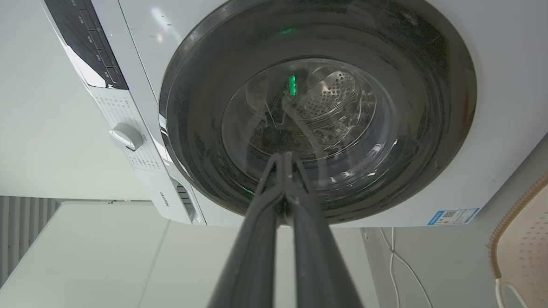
Operator: The surface at (194,179) and the surface at (379,100): distance? Tell me briefly.
Robot: It's about 363 mm.
Operator: Which is more close to camera, the surface at (194,179) or the surface at (400,3)? Tell me briefly.
Robot: The surface at (400,3) is nearer.
Operator: Measure the straight-line distance from the surface at (400,3) to the surface at (465,191). Tell me briefly.
Robot: They're about 478 mm apart.
Operator: the depth at the surface at (276,145)? Tell me briefly.
Robot: Roughly 471 mm from the viewpoint.
Operator: Please determine whether the surface at (379,100) is closer to the camera than the surface at (393,26). Write 1 for yes and 0 for no.
Robot: 0
Operator: What depth does the camera see the surface at (195,29) at? Tell me briefly.
Robot: Maybe 279 mm.
Operator: Using depth, how far is the surface at (276,145) from the surface at (393,26)? Tell me briefly.
Robot: roughly 285 mm
Operator: From where this photo was taken, how far away is the surface at (465,191)? Tell me briefly.
Robot: The camera is 510 mm from the surface at (465,191).
